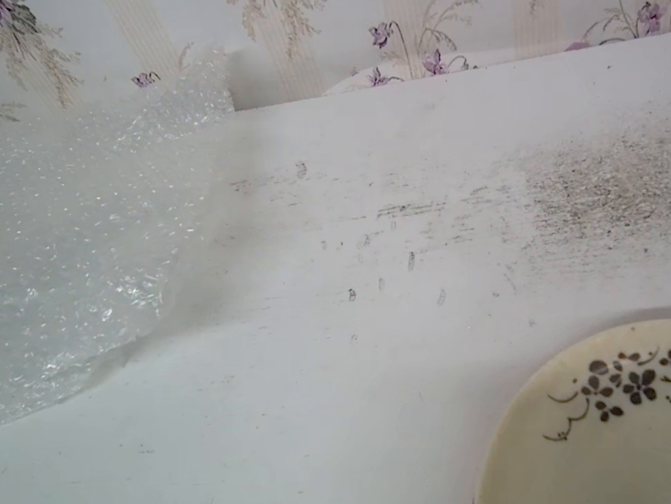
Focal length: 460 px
Q: Compare the depth of the point at (x=521, y=427) and the point at (x=614, y=324). Which is farther?
A: the point at (x=614, y=324)
Q: How far into the scene is the point at (x=229, y=389), counting from the camera? Roughly is fine.
A: 264 millimetres
Q: For the point at (x=66, y=355) and the point at (x=528, y=496), which is farther from the camera?
A: the point at (x=66, y=355)
Q: Of the point at (x=99, y=372) and the point at (x=536, y=418), which one is farther from the camera?
A: the point at (x=99, y=372)
